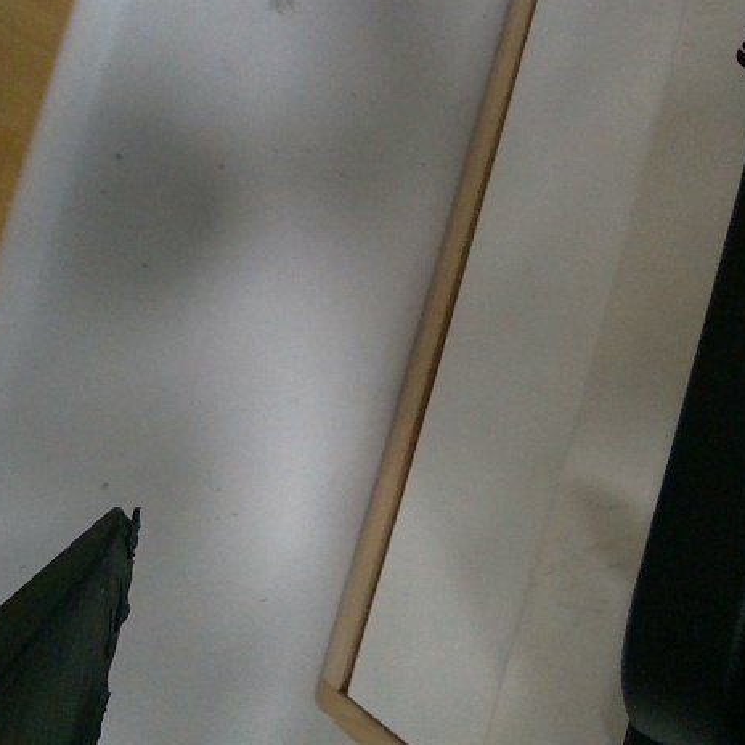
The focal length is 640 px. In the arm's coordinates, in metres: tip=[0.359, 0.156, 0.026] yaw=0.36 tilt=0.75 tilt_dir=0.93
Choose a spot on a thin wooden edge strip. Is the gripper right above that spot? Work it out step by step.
Thin wooden edge strip: at (429, 378)
Where the gripper would land: (90, 388)
Error right in the image ≈ 0.134 m
Error up in the image ≈ -0.005 m
Image right, in the arm's axes = (cos(yaw), sin(yaw)) = (cos(0.36), sin(0.36)) = (0.936, 0.352)
Image up, in the arm's axes = (-sin(yaw), cos(yaw)) = (-0.352, 0.936)
Move = error right × image right + error up × image up = 0.134 × (0.936, 0.352) + (-0.005) × (-0.352, 0.936) = (0.127, 0.042) m
Goal = tip + move = (0.359, 0.156) + (0.127, 0.042) = (0.486, 0.198) m
Distance to move = √(0.127² + 0.042²) = 0.134 m
Lined up (within 0.02 m)? 0.134 ≥ 0.02, so no
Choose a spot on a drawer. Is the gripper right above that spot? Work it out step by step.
Drawer: at (235, 294)
Where the gripper would land: (90, 388)
Error right in the image ≈ 0.050 m
Error up in the image ≈ 0.029 m
Image right, in the arm's axes = (cos(yaw), sin(yaw)) = (cos(0.36), sin(0.36)) = (0.936, 0.352)
Image up, in the arm's axes = (-sin(yaw), cos(yaw)) = (-0.352, 0.936)
Move = error right × image right + error up × image up = 0.050 × (0.936, 0.352) + 0.029 × (-0.352, 0.936) = (0.037, 0.045) m
Goal = tip + move = (0.359, 0.156) + (0.037, 0.045) = (0.396, 0.201) m
Distance to move = √(0.037² + 0.045²) = 0.058 m
Lined up (within 0.02 m)? 0.058 ≥ 0.02, so no
